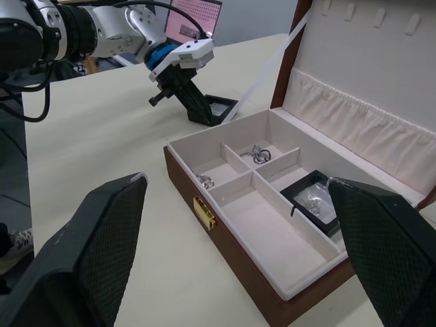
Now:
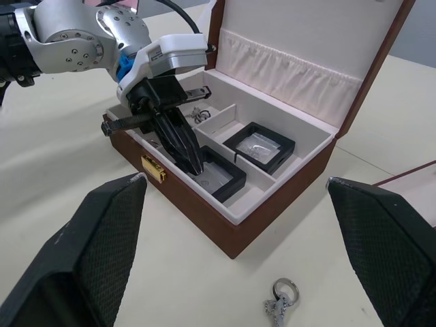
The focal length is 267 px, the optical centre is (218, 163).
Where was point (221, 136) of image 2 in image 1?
[279, 181]
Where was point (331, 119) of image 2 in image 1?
[415, 183]
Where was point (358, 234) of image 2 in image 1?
on the gripper
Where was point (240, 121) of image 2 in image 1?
[303, 166]
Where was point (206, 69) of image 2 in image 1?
[271, 107]
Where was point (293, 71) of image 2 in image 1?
[371, 121]
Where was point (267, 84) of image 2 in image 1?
[338, 131]
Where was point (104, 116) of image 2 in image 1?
[165, 148]
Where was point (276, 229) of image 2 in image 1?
[332, 305]
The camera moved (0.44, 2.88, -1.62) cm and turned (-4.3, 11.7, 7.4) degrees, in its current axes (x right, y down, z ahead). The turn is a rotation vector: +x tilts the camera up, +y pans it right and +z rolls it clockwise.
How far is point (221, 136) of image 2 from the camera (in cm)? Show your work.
Match in image 1: (279, 181)
Lens distortion: small
Without the rotation = (279, 181) rotated by (4.3, -11.7, -7.4) degrees = (224, 156)
Shift in y = 156 - 136 = 20 px
Pixels from centre = 156 - 163 = -7 px
Depth = (focal length · move down - pixels from centre · move ahead) / shift = (267 · 2.88 - (-7) · (-1.62)) / 20 = (768.96 - 11.34) / 20 = 757.62 / 20 = 37.9 cm
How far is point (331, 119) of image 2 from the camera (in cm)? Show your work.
Match in image 1: (415, 183)
Lens distortion: small
Without the rotation = (415, 183) rotated by (4.3, -11.7, -7.4) degrees = (341, 142)
Shift in y = 142 - 119 = 23 px
Pixels from centre = 142 - 163 = -21 px
Depth = (focal length · move down - pixels from centre · move ahead) / shift = (267 · 2.88 - (-21) · (-1.62)) / 23 = (768.96 - 34.02) / 23 = 734.94 / 23 = 32.0 cm
